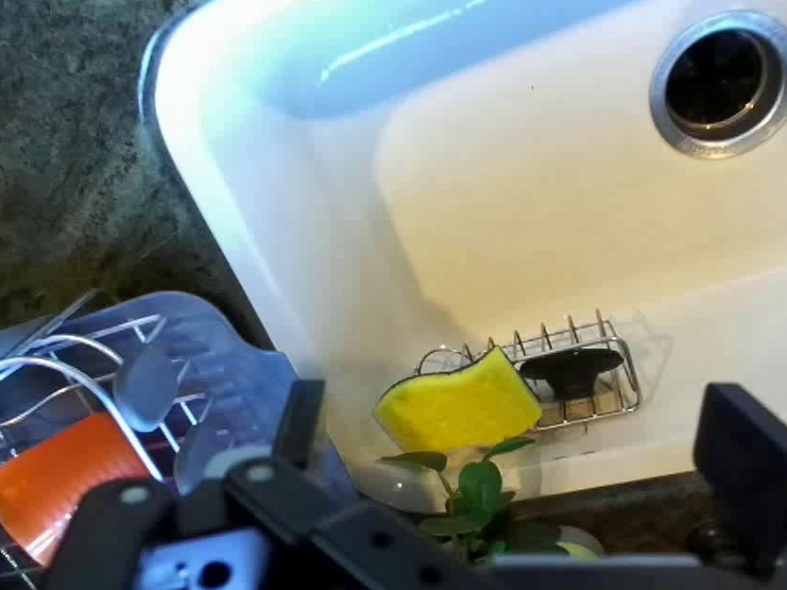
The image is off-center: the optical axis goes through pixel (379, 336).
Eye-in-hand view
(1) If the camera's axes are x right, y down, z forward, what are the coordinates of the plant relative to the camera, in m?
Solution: (0.069, 0.136, 0.491)
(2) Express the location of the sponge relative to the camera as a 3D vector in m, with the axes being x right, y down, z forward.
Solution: (0.067, 0.053, 0.515)
